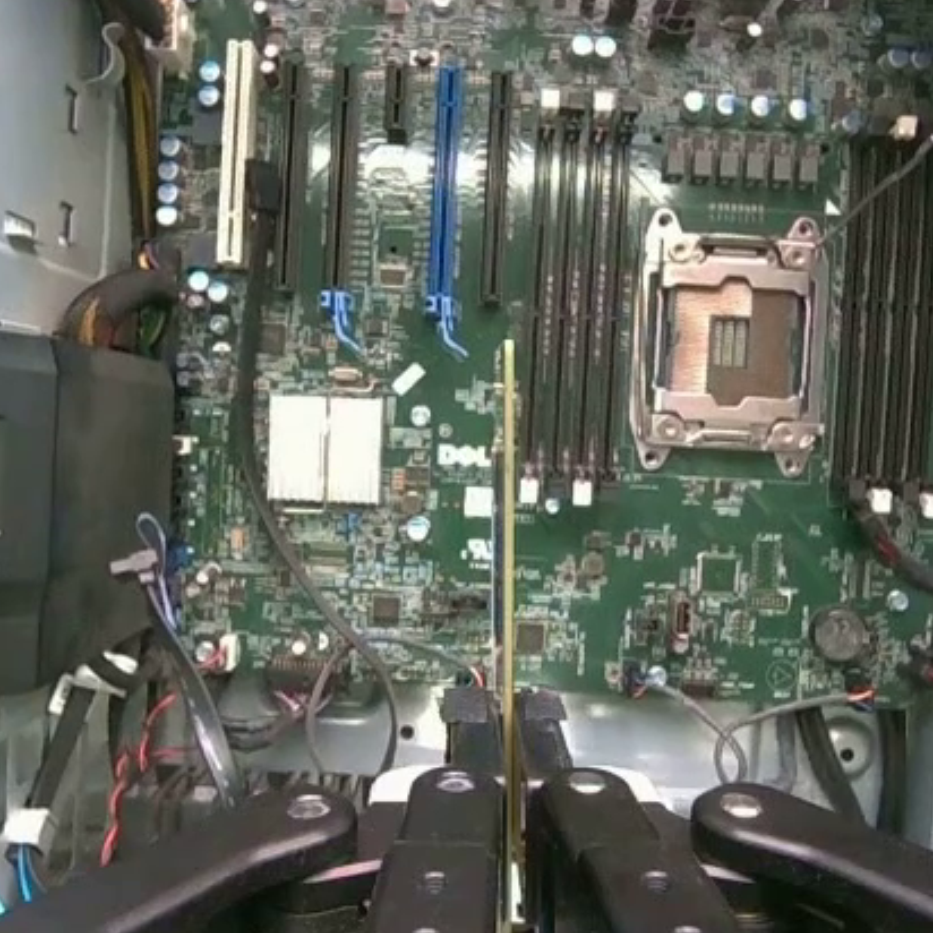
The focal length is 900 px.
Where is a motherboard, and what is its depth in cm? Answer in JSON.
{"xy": [574, 161], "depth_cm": 35.4}
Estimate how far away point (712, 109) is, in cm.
35.4
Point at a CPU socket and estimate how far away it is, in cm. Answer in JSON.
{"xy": [730, 309], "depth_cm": 35.6}
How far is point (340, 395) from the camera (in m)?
0.360
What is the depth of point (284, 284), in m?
0.354
